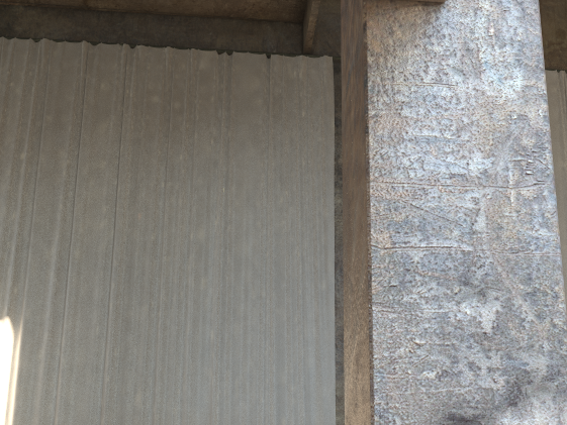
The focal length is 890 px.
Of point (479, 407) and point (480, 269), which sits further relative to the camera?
point (480, 269)

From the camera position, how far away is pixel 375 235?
3.24m

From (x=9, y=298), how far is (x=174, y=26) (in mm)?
4854

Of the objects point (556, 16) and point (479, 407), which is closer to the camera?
point (479, 407)

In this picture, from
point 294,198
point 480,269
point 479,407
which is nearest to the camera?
point 479,407

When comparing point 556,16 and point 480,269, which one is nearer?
point 480,269

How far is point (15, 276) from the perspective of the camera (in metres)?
11.8

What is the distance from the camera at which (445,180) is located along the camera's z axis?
336 cm

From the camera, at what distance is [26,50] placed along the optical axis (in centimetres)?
1318

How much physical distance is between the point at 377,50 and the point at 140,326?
8.68m

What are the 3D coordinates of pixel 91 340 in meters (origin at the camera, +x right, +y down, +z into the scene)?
(-2.51, 1.68, 11.52)

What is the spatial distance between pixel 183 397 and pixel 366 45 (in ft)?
27.9

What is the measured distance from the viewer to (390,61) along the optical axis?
3.54 metres

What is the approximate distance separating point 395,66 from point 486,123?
418 millimetres

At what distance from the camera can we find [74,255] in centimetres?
1193

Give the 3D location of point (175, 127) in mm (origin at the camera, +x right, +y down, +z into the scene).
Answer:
(-1539, -1191, 12877)

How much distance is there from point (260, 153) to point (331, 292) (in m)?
2.26

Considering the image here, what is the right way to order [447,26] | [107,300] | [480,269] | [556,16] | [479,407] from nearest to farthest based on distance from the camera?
[479,407] < [480,269] < [447,26] < [107,300] < [556,16]

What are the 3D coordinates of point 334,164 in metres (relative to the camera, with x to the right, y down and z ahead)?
(0.73, -0.68, 12.88)

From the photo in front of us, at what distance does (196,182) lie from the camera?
1253cm

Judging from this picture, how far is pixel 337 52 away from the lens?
13.8 m

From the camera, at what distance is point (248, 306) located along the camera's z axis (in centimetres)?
1191

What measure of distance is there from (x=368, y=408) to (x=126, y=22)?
1155cm
